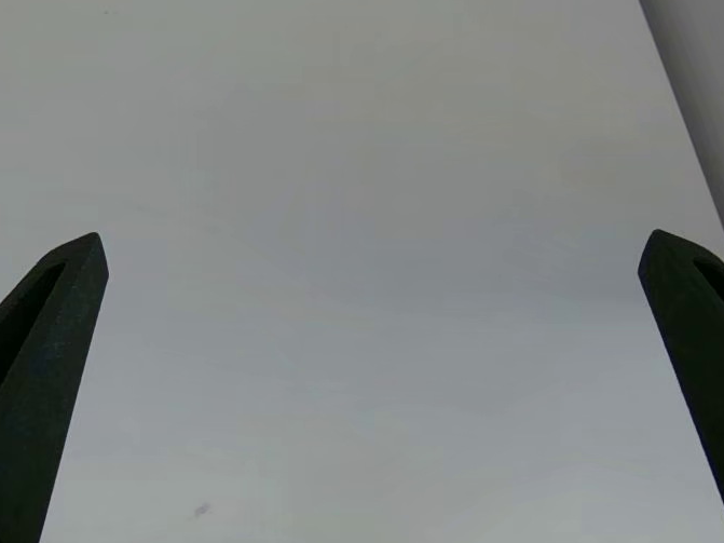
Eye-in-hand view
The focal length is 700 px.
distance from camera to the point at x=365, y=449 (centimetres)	29.0
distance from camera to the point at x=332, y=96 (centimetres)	41.8
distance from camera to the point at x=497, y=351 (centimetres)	33.5
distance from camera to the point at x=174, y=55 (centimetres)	41.0
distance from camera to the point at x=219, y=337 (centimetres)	30.5
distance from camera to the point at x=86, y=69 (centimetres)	38.7
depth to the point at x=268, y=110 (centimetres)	39.8
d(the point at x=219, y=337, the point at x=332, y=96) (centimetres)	18.0
